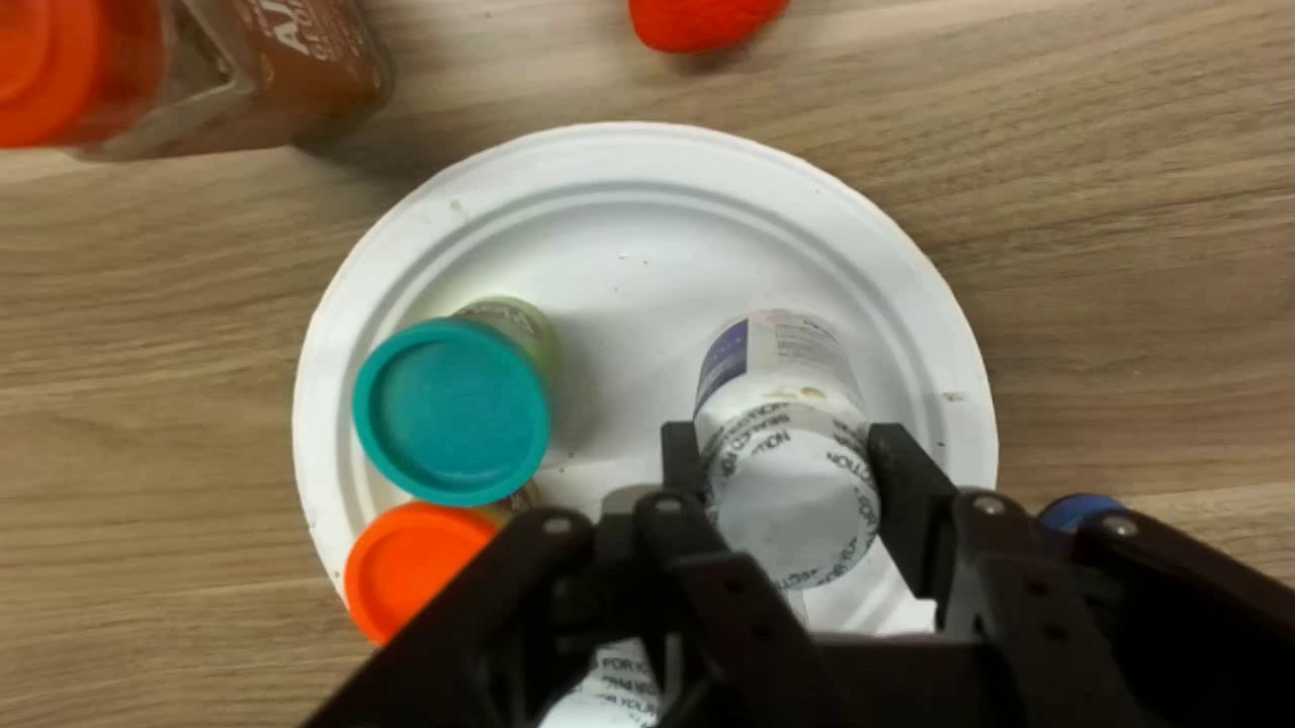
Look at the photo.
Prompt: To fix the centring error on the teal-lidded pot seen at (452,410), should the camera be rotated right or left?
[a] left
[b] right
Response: [a]

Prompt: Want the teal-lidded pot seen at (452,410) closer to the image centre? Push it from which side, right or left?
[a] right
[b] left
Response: [b]

